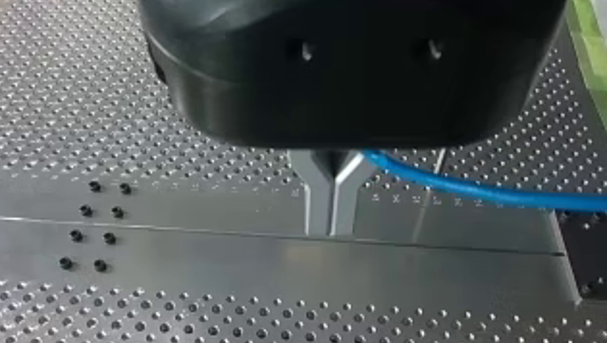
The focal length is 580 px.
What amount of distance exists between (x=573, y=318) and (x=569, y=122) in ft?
0.828

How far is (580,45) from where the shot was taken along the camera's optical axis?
0.760 m

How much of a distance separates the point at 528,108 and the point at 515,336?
29.3cm

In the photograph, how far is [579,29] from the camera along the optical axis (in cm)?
78.2

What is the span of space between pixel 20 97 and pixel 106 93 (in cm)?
9.6

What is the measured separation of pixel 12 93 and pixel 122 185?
20.2 centimetres

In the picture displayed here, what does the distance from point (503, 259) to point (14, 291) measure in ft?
1.411

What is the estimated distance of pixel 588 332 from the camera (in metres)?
0.488

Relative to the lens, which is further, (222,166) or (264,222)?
(222,166)

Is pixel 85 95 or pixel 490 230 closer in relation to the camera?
pixel 490 230

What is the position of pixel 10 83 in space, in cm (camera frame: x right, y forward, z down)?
(-33.7, 67.2, -10.1)

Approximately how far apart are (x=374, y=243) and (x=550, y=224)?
170mm

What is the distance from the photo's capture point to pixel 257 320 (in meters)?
0.481

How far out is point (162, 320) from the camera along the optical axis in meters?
0.478

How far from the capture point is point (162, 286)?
19.67 inches

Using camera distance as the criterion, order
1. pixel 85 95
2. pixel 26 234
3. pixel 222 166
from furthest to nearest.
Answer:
1. pixel 85 95
2. pixel 222 166
3. pixel 26 234

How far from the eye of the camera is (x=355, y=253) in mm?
531

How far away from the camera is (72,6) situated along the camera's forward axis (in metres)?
0.780

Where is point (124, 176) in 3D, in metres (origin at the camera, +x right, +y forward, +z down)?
(-0.180, 0.583, 0.005)

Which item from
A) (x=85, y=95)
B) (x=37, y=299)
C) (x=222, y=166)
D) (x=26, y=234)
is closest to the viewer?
(x=37, y=299)

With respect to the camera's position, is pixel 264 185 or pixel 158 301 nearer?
pixel 158 301

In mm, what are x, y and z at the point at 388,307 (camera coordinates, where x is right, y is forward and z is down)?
(72, 496, 116)

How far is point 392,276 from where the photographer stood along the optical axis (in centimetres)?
51.7
